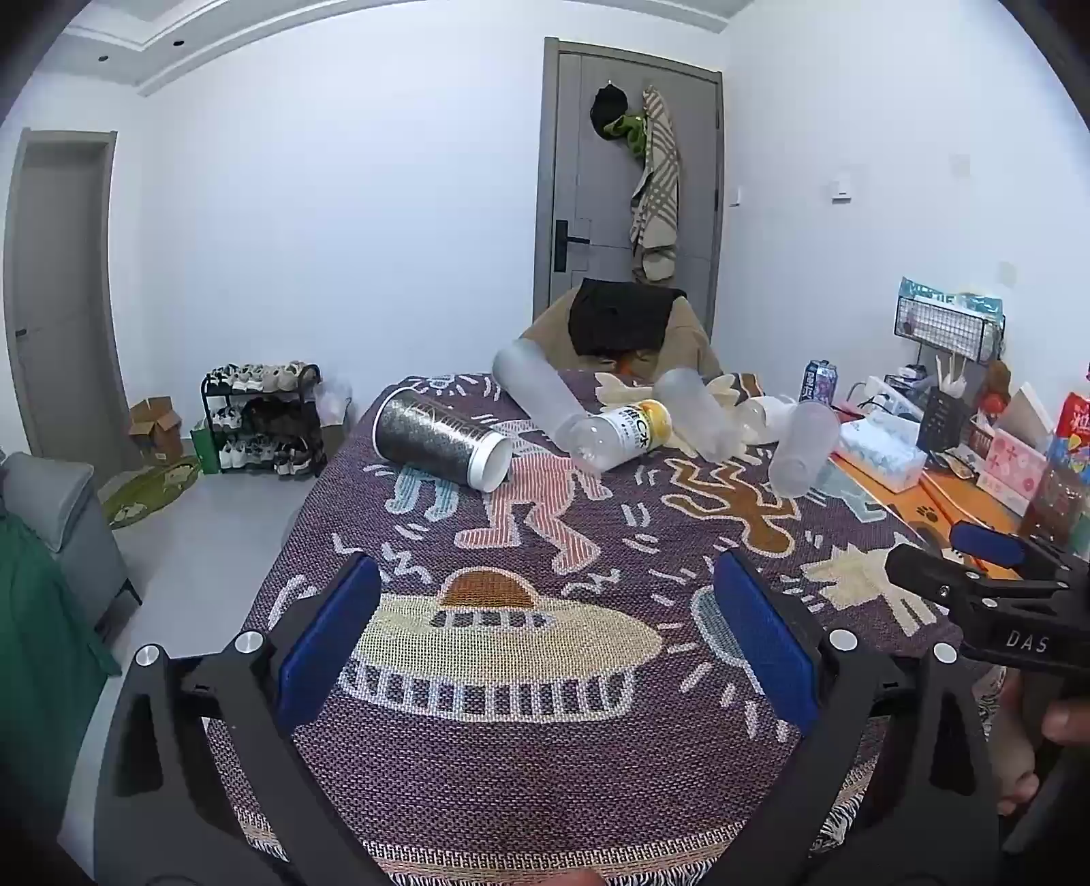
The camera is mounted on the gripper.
<question>If we cropped this photo down to only its left half, would the part of the shoe rack at column 270, row 416 still be in it?</question>
<answer>Yes.</answer>
<question>Would swinging the camera left bring the shoe rack at column 270, row 416 closer to the middle of the image?</question>
<answer>Yes.</answer>
